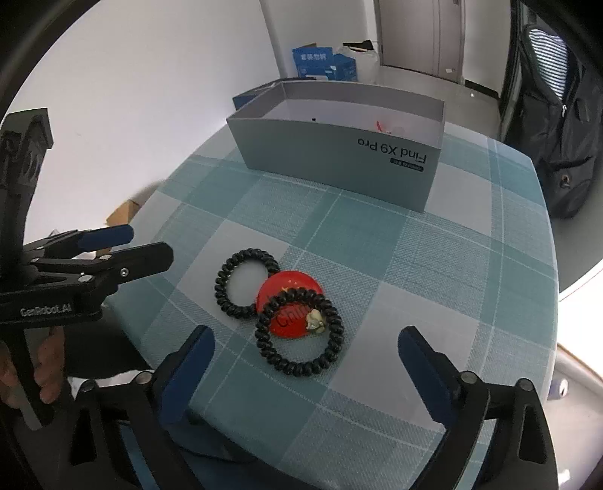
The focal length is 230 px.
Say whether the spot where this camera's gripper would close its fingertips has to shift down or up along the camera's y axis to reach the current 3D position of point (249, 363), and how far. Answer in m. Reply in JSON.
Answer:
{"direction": "down", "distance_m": 0.027}

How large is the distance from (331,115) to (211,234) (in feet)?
0.588

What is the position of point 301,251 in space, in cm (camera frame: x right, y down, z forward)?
(-0.5, -0.7, 16.6)

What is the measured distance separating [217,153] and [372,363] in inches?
11.11

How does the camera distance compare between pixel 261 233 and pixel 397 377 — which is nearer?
pixel 397 377

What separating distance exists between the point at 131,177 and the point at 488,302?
1.057 m

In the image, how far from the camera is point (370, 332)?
0.428ft

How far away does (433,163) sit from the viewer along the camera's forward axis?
0.122m

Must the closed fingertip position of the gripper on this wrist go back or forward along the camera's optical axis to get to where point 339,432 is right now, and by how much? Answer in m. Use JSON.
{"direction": "back", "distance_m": 0.026}

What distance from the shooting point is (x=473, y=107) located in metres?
1.057

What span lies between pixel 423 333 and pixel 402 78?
2.095 m

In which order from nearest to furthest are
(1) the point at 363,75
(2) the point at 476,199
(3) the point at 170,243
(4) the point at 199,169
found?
(2) the point at 476,199 < (3) the point at 170,243 < (4) the point at 199,169 < (1) the point at 363,75

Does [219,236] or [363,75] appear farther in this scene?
[363,75]

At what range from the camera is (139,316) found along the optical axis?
16.1 cm

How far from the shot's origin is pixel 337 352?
0.123m

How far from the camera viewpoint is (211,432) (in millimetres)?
110

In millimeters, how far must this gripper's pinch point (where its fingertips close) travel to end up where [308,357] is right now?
20

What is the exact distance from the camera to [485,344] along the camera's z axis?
0.355 feet

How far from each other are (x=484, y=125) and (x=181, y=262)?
1630mm

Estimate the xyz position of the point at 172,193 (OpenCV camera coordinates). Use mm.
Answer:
(-161, -80, 233)

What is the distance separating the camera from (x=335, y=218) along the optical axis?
17.5 cm

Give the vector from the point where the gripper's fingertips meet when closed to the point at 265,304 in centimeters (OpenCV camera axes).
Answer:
(-2.5, -1.2, 0.2)

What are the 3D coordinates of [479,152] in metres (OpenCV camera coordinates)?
(0.196, -0.125, 0.190)

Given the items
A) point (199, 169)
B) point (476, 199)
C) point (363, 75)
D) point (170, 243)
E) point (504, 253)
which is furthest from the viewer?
point (363, 75)

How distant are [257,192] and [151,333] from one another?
0.156m

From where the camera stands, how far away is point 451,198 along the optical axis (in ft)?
0.545
